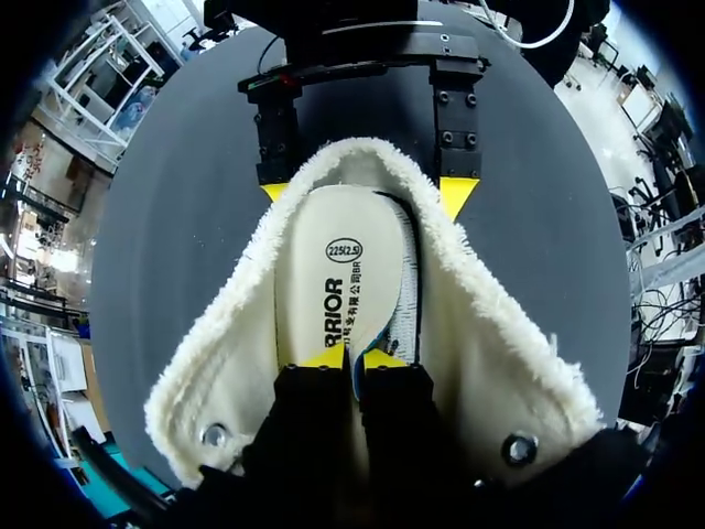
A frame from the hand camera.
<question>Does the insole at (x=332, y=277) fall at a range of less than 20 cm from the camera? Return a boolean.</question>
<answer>True</answer>
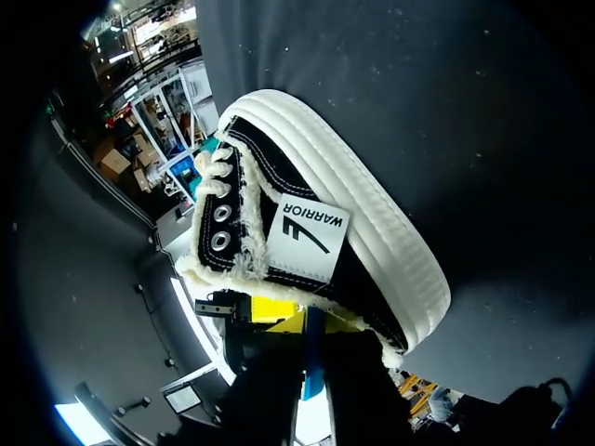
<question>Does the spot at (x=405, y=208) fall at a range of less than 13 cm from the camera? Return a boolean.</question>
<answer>True</answer>
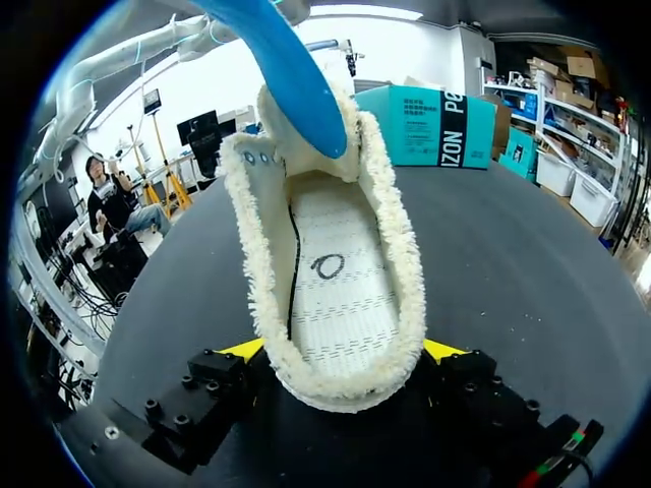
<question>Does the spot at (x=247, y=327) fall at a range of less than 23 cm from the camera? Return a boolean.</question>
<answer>True</answer>
